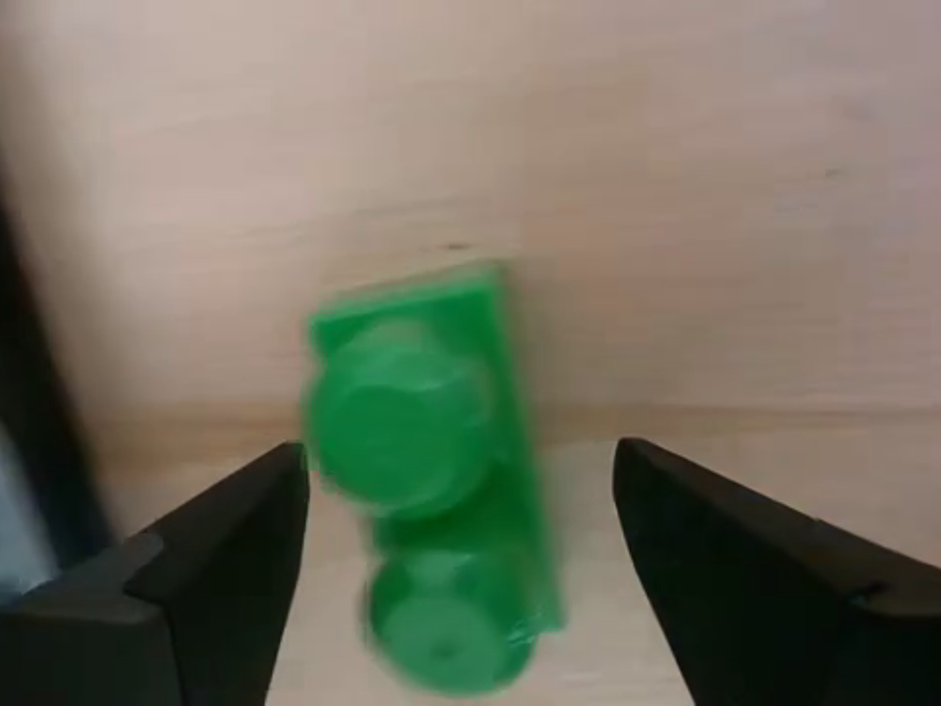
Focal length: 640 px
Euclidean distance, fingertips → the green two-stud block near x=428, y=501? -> Approximately 2.1 cm
